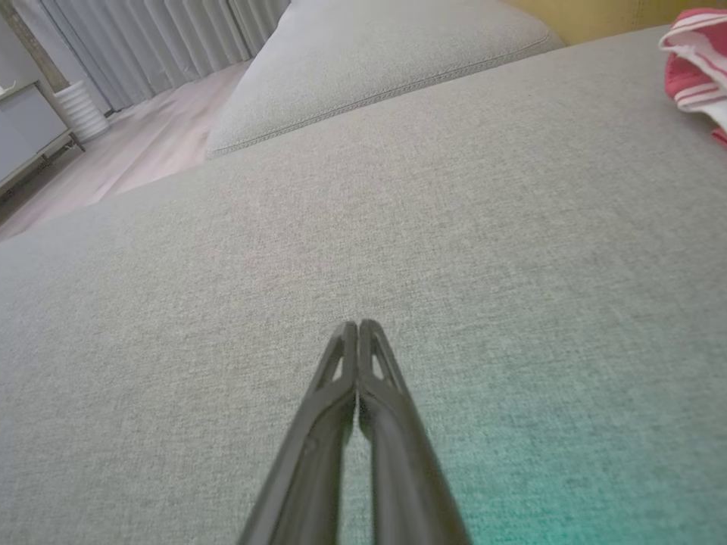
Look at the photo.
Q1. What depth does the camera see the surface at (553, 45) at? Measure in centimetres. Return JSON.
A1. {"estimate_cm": 51.8}

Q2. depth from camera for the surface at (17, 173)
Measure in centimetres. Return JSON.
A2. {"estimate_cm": 203.2}

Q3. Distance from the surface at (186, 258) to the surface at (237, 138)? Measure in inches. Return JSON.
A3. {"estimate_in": 15.7}

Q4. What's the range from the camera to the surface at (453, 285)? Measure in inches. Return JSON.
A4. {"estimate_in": 6.1}

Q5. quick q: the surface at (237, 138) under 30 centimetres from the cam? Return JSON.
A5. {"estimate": false}

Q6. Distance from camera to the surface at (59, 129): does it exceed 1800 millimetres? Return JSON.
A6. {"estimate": true}

